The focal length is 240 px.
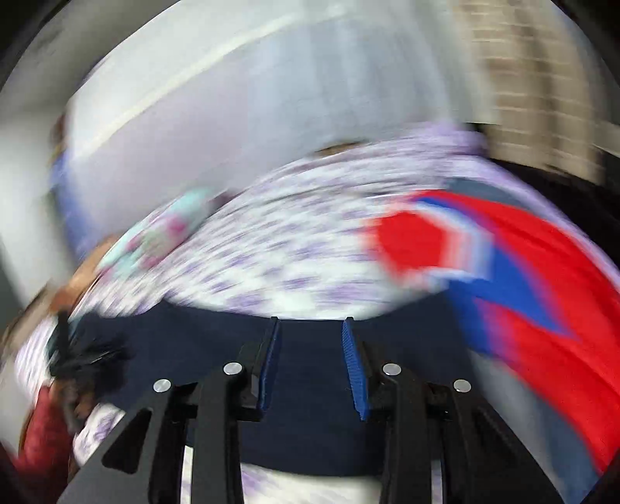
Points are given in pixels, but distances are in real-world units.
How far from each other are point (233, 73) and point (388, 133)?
61.9 centimetres

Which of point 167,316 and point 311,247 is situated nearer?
point 167,316

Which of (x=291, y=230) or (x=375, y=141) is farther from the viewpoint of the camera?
(x=375, y=141)

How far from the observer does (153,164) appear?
0.83 meters

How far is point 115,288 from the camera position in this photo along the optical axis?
1.919 feet

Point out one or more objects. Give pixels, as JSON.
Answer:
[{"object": "pants", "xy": [185, 337]}]

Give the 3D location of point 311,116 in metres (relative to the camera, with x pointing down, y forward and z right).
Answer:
(-0.497, 0.691, 0.001)

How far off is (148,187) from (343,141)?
0.90 m

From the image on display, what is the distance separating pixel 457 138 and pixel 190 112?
968 millimetres

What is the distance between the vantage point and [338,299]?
0.31 metres

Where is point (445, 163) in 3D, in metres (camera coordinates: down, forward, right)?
(-0.292, 0.567, 0.384)

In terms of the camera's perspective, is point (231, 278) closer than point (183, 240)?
Yes

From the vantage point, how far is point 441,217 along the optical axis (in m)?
0.30

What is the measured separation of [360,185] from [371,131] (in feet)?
0.82

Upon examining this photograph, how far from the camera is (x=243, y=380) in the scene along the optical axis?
0.07 m

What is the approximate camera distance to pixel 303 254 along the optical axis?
1.451 ft

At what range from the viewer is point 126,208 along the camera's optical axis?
94.1cm

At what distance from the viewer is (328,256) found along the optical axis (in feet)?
1.35
